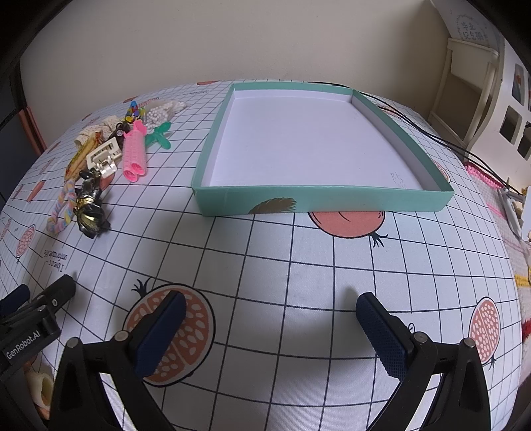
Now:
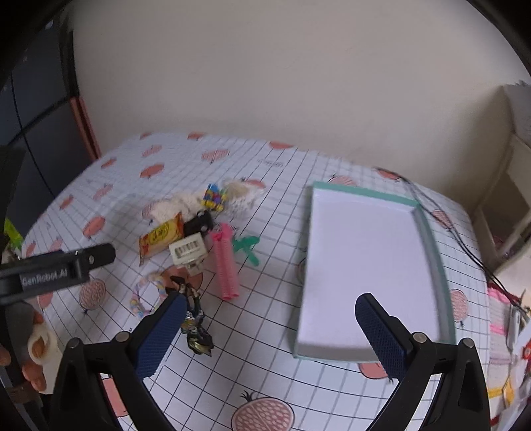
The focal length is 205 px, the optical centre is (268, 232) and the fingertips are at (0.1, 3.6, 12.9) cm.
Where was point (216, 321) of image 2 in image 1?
[118, 205]
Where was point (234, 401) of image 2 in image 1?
[124, 301]
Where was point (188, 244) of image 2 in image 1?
[103, 148]
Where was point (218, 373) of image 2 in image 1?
[110, 262]
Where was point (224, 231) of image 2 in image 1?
[136, 126]
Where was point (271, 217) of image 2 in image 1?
[190, 118]
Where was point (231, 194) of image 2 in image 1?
[150, 107]
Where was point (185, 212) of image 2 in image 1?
[106, 131]
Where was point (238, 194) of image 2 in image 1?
[155, 105]
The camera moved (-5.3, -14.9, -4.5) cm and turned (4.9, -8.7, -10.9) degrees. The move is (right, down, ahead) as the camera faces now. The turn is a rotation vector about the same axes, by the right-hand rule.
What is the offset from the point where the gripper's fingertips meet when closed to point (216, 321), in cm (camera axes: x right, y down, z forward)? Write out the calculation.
Same point in image 1: (118, 205)
Lens distortion: too large to triangulate
Depth ≈ 23.3 cm
Right of the camera ≈ -6.5 cm
Down from the camera ≈ 11.1 cm
From the fingertips = (right, down, depth) − fingertips = (-6.5, 11.1, 23.3) − (0.1, 3.6, 12.9) = (-6.6, 7.5, 10.4) cm
Between the fingers? no
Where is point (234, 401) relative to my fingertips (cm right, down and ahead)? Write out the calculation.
Same point in image 1: (124, 301)
Lens distortion: too large to triangulate
Depth ≈ 16.8 cm
Right of the camera ≈ -3.8 cm
Down from the camera ≈ 19.0 cm
From the fingertips = (right, down, depth) − fingertips = (-3.8, 19.0, 16.8) − (0.1, 3.6, 12.9) = (-3.9, 15.4, 3.9) cm
Between the fingers? no
